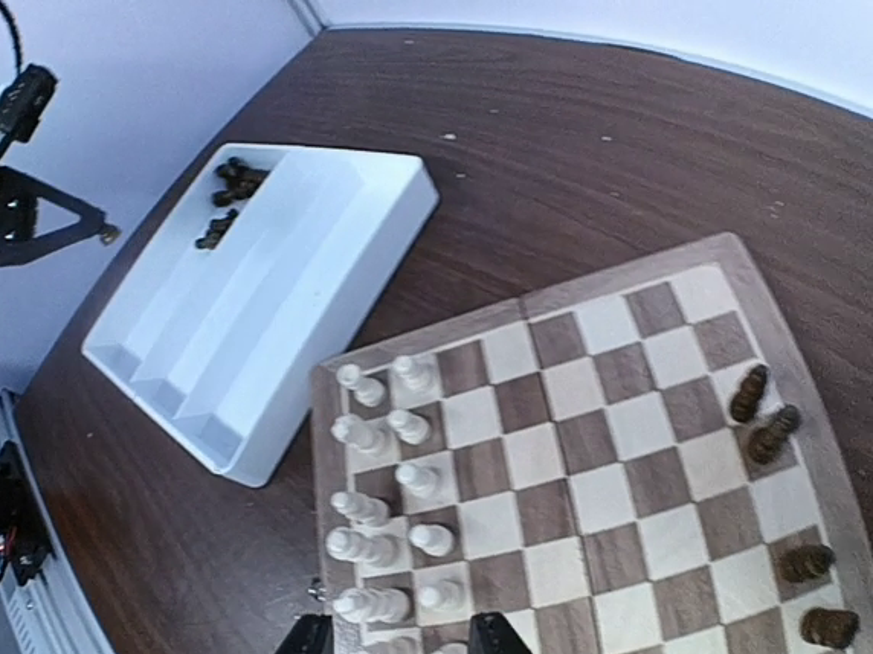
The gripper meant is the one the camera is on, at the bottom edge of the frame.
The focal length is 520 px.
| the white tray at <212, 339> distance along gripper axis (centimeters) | 33.3 |
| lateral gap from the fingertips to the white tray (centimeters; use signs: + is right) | -15.6 |
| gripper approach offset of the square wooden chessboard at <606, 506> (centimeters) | 11.8 |
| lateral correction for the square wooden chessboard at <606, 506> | right |
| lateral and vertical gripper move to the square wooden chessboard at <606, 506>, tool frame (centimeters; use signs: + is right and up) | [10.1, -6.8] |
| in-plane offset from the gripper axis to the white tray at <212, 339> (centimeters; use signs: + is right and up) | [-15.6, -6.5] |
